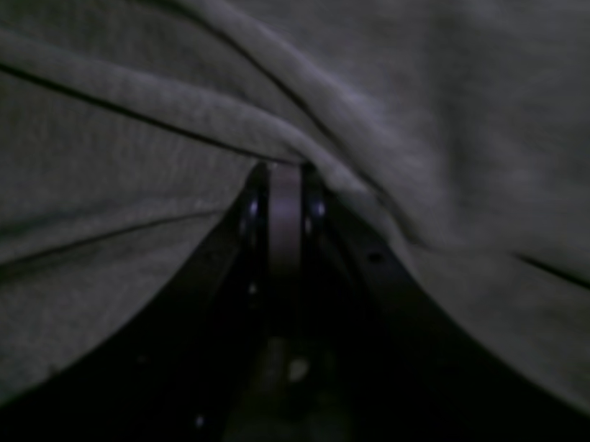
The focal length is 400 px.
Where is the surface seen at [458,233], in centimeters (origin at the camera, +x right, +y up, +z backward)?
(4.6, -0.3, -11.0)

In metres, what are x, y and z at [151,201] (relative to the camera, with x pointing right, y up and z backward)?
(-0.044, 0.006, -0.120)

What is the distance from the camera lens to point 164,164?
0.118 meters

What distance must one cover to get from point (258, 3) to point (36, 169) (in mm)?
85

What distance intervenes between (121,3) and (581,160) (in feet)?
0.437

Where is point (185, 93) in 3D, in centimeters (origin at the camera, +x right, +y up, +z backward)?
(-3.1, 3.6, -11.2)

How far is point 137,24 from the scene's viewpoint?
113 millimetres

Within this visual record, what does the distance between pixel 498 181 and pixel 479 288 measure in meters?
0.031

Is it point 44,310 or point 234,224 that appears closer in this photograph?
point 234,224

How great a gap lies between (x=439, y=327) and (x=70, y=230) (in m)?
0.113

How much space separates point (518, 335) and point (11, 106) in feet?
0.549

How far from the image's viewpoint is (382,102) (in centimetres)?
10.9

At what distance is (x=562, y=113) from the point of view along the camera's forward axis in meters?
0.103

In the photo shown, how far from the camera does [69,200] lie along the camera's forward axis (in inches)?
4.86

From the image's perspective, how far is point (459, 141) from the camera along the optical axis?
10.8 centimetres

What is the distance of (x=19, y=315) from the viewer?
0.434 feet

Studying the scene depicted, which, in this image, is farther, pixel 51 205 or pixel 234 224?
pixel 51 205

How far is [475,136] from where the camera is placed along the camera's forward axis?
0.352 ft

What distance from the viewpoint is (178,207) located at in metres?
0.119
